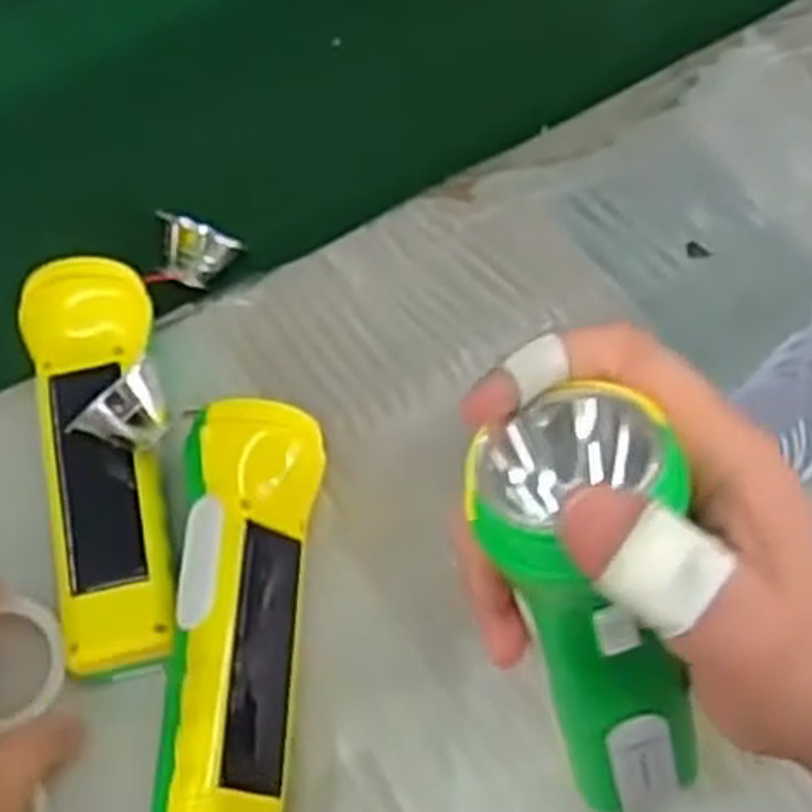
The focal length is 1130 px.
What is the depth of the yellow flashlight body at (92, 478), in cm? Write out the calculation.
Opposite edges: (77, 255), (133, 668)
Actual size ≈ 16.1 cm
Apparent size = √((133 − 77)² + (668 − 255)²) = 417 px
Depth = focal length × actual size ÷ apparent size = 1130 × 16.1 ÷ 417 = 43.6 cm
